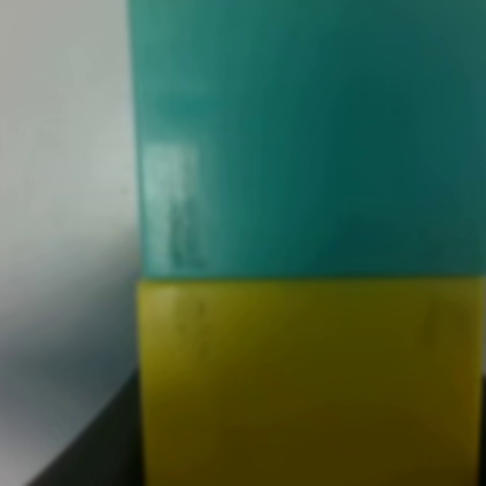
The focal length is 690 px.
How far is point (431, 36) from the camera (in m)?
0.08
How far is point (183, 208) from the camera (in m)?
0.08
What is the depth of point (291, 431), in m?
0.09
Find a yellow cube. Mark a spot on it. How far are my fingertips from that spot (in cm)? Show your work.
Where the fingertips would meet: at (292, 392), depth: about 12.0 cm
Yellow cube: at (311, 384), depth: about 8.8 cm
Forward = object depth - fingertip depth = 8.8 - 12.0 = -3.2 cm
Right of the fingertips: about 0.1 cm
Down from the fingertips: about -0.9 cm
Straight-line distance = sqrt(forward^2 + right^2 + down^2) = sqrt((-3.2)^2 + 0.1^2 + (-0.9)^2) = 3.3 cm
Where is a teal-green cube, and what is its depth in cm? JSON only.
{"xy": [319, 107], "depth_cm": 8.3}
